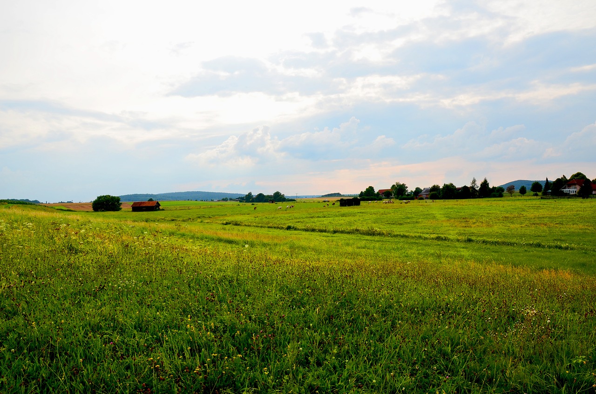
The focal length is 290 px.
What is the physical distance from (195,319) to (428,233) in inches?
1202

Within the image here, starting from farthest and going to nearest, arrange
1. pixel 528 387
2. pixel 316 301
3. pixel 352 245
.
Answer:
pixel 352 245 > pixel 316 301 > pixel 528 387

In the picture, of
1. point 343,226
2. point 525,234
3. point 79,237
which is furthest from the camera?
point 343,226

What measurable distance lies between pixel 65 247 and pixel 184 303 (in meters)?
6.81

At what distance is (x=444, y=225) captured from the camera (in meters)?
38.6

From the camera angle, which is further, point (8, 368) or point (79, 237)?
point (79, 237)

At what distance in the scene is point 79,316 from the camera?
220 inches

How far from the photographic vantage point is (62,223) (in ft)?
55.5

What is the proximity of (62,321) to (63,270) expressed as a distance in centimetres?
320

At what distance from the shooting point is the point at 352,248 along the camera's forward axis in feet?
71.5

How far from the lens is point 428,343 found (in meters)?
5.28

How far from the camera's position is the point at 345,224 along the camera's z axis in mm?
41000

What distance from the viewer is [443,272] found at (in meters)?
11.6

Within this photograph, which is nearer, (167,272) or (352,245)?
(167,272)

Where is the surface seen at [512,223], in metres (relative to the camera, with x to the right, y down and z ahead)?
(28.83, 3.51, 39.50)

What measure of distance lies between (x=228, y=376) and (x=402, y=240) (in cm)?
2557

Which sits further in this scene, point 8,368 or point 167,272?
point 167,272

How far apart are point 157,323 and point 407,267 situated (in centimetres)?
999

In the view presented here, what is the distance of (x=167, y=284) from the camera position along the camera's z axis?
7.45 meters

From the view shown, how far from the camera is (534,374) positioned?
14.9 feet

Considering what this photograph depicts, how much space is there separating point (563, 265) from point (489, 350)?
56.0 feet

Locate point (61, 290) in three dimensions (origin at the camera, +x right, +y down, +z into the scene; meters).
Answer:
(-5.42, 2.15, 6.73)

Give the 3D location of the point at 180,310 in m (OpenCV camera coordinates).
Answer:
(-2.40, 2.33, 5.99)
